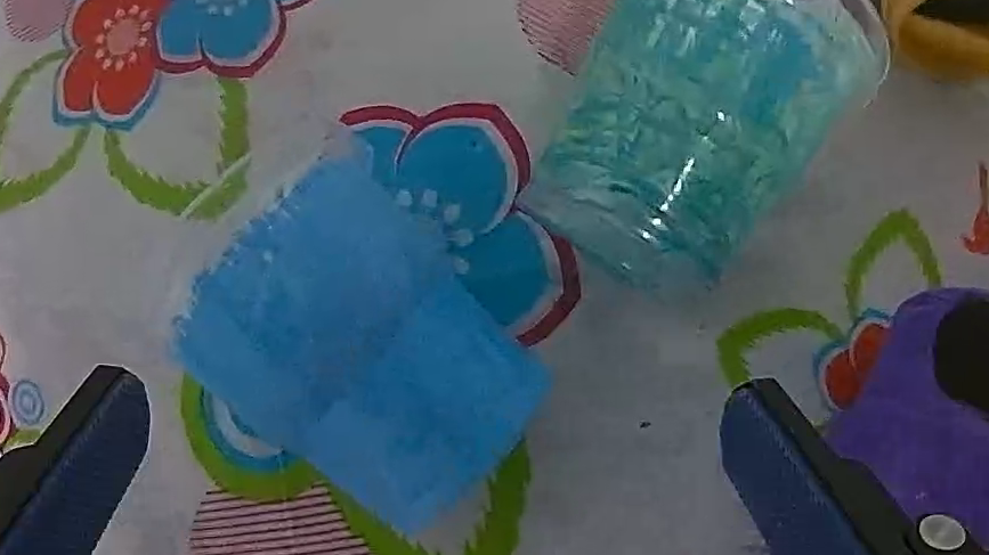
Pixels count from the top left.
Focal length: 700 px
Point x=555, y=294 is 0.000 m above the table.
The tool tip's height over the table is 0.061 m.
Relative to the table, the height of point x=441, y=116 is 0.000 m.
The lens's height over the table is 0.193 m.
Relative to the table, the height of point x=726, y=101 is 0.062 m.
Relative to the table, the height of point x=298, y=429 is 0.053 m.
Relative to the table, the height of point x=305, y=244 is 0.064 m.
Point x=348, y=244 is 0.060 m above the table.
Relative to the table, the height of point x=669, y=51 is 0.062 m.
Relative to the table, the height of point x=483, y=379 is 0.047 m.
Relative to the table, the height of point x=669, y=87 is 0.060 m.
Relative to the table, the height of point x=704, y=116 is 0.060 m.
